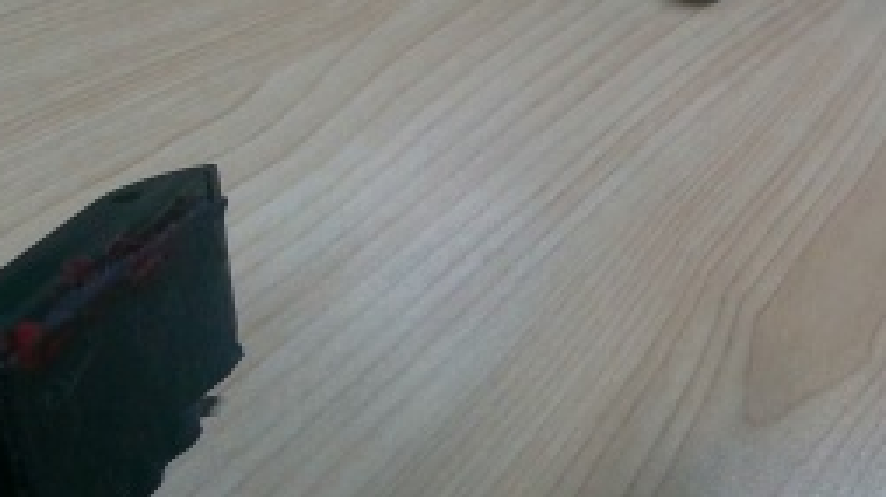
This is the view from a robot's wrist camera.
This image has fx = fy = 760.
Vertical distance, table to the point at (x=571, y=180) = 0 in
